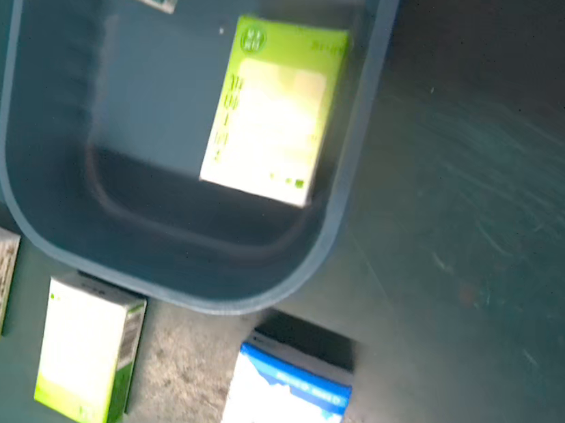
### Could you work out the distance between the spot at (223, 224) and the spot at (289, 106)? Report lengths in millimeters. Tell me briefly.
distance from the spot at (223, 224) to the spot at (289, 106) is roughly 69 mm

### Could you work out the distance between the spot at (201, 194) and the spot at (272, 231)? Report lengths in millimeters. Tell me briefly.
distance from the spot at (201, 194) to the spot at (272, 231) is roughly 43 mm

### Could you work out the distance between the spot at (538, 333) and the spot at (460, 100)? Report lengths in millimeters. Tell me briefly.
distance from the spot at (538, 333) to the spot at (460, 100) is roughly 100 mm

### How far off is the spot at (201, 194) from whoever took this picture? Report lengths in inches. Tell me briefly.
The spot at (201, 194) is at a depth of 10.0 in.

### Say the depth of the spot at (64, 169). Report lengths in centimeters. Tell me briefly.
The spot at (64, 169) has a depth from the camera of 23.6 cm.

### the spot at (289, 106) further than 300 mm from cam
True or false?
false

